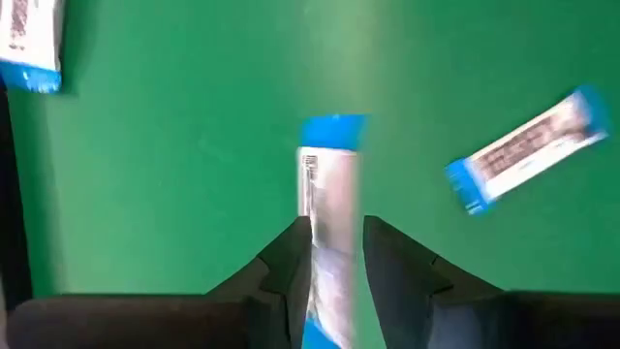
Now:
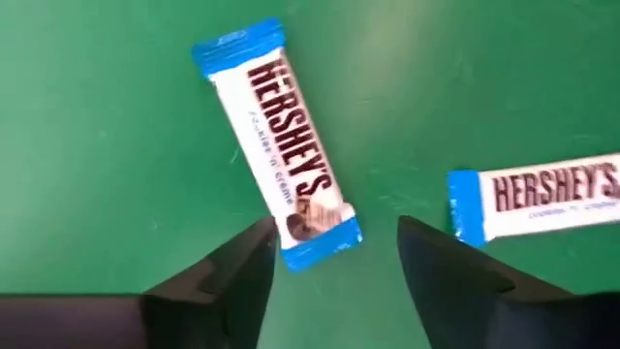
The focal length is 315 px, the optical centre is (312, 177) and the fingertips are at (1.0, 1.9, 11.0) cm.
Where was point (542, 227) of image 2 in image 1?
[525, 177]
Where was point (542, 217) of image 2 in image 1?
[525, 168]
